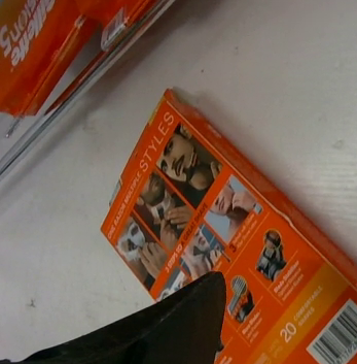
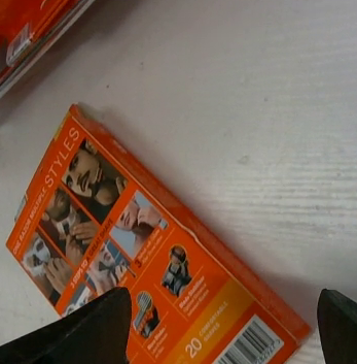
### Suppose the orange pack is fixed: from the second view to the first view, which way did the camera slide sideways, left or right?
left

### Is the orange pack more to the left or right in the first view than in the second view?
right

